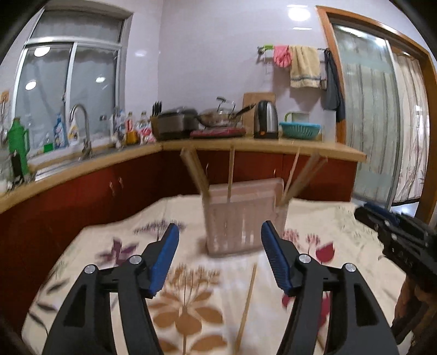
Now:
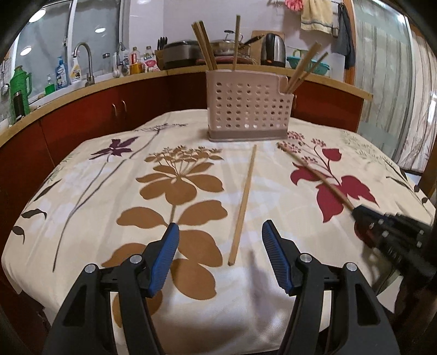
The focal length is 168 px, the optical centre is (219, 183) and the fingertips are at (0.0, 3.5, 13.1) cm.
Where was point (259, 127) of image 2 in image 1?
[255, 243]
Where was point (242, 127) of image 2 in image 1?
[239, 247]
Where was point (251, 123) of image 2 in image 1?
[247, 241]
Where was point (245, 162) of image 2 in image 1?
[242, 289]
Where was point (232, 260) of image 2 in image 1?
out of view
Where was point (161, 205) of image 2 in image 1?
[174, 335]
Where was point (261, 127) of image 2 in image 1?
[257, 243]
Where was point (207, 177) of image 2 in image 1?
[209, 309]
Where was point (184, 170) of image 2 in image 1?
[188, 299]
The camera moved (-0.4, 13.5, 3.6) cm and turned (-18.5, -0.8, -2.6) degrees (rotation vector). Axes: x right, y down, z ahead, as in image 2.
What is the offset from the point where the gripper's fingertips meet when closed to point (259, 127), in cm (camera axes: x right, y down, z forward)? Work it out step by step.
Match in image 1: (255, 243)
Lens distortion: too large to triangulate
Depth ≈ 32.7 cm
Right of the camera ≈ 8.3 cm
Down from the camera ≈ -11.6 cm
From the fingertips = (right, down, depth) - fingertips = (8.3, -11.6, 32.7) - (0.0, 3.5, 13.1) = (8.3, -15.1, 19.6) cm
Between the fingers? no
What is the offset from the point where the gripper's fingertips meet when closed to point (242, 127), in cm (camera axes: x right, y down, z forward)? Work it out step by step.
Match in image 1: (239, 247)
Lens distortion: too large to triangulate
Depth ≈ 32.2 cm
Right of the camera ≈ 4.6 cm
Down from the camera ≈ -11.2 cm
From the fingertips = (right, down, depth) - fingertips = (4.6, -11.2, 32.2) - (0.0, 3.5, 13.1) = (4.6, -14.7, 19.1) cm
Between the fingers? no
